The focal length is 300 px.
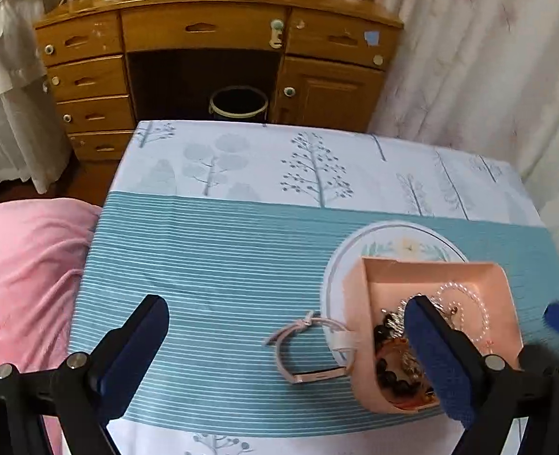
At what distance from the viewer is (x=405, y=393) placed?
0.212 m

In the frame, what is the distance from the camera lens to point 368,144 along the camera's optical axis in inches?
15.64

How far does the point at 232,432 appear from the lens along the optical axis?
0.627 ft

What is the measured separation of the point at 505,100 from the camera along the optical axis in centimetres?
45.4

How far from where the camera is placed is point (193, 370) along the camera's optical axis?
0.705ft

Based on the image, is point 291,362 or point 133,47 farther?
point 133,47

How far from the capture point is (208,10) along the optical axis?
0.638m

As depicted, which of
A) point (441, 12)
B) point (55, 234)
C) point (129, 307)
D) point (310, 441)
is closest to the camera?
point (310, 441)

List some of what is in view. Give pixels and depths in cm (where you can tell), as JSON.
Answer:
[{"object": "pearl strand", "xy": [471, 299]}, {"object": "round white plate", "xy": [340, 270], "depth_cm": 28.3}, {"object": "pink-strapped watch", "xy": [308, 353], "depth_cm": 23.6}, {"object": "tree-print tablecloth", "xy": [212, 255], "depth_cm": 27.6}, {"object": "dark bin", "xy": [239, 105], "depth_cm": 113.1}, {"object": "white curtain", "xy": [526, 57]}]

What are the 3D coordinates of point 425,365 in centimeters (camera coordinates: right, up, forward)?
(5.0, -4.8, 8.7)

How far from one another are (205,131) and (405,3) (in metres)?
0.795

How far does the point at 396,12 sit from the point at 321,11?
0.934 ft

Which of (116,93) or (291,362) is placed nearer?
(291,362)

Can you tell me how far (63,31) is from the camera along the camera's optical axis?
0.578 meters

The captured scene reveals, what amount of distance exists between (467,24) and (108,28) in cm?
95.0

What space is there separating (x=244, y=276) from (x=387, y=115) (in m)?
0.824

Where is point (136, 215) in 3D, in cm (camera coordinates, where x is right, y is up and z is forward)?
(-15.0, 1.1, 28.9)

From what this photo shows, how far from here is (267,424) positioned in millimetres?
198
